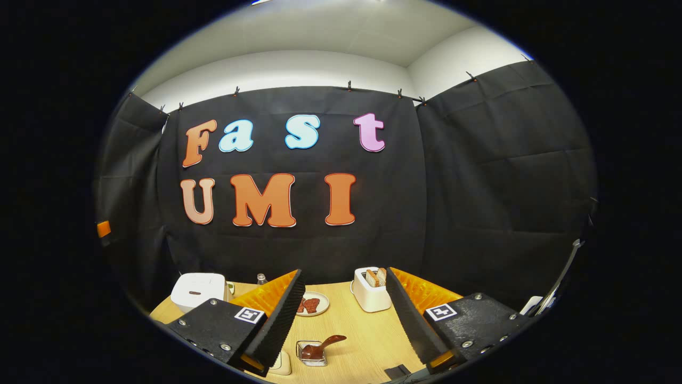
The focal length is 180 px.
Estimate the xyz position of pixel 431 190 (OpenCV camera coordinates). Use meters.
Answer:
(0.560, -0.039, 0.960)

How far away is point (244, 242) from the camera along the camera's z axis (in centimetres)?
81.3

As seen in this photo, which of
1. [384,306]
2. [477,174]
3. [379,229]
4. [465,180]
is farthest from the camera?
[379,229]

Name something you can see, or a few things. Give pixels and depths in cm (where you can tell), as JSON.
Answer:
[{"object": "toaster", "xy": [371, 292], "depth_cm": 51.9}, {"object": "rice cooker", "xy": [199, 290]}]

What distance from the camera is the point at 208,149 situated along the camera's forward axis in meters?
0.76

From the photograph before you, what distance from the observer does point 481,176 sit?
622 millimetres

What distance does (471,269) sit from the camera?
59.7 cm

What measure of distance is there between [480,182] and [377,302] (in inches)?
30.79

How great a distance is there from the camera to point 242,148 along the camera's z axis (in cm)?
80.9

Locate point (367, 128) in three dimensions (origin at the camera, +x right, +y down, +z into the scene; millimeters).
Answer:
(151, -458, 937)

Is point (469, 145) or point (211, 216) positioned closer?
point (469, 145)

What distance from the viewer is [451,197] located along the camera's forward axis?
0.81 metres

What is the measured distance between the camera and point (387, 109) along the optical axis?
974 millimetres

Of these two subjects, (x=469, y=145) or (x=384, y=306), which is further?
(x=469, y=145)

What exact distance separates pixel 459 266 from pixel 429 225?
0.35 metres

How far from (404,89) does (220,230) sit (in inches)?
71.99

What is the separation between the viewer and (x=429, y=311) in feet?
0.20

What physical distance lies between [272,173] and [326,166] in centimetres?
30.0
